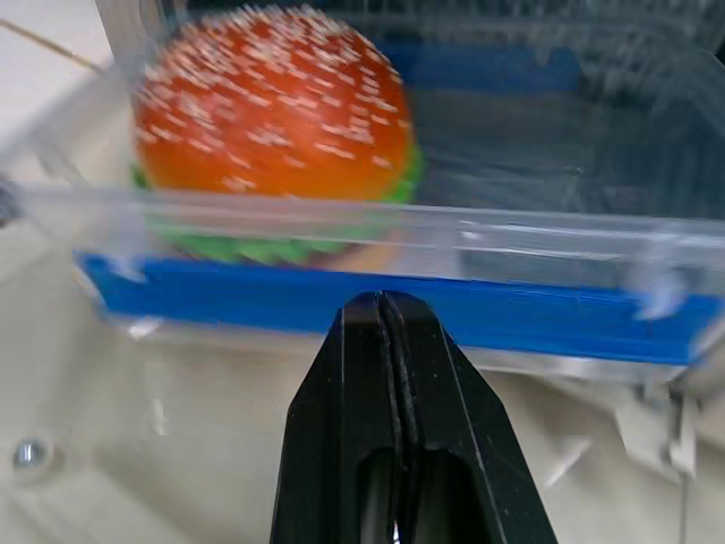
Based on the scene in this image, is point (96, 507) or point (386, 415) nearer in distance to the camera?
point (386, 415)

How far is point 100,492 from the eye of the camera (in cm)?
15.2

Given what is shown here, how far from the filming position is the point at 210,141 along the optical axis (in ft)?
0.430

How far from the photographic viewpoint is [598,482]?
15.9 centimetres

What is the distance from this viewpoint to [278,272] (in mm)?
131

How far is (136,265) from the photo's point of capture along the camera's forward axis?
0.135 m

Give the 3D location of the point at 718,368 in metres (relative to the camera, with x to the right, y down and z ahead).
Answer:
(0.114, 0.031, 0.139)

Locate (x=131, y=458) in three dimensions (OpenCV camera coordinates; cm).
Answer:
(-8.2, 6.9, 16.2)

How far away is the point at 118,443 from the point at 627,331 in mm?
177

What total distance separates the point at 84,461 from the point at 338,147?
0.467 feet

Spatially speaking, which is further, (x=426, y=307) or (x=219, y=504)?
(x=219, y=504)

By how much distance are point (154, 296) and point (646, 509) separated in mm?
181

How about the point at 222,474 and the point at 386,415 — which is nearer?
the point at 386,415

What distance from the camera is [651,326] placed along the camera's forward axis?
0.408 feet

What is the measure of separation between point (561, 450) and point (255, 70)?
170mm

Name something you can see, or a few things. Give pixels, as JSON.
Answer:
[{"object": "blue side clip", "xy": [374, 283]}]

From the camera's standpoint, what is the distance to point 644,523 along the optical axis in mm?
150

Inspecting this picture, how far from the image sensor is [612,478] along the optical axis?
160 mm
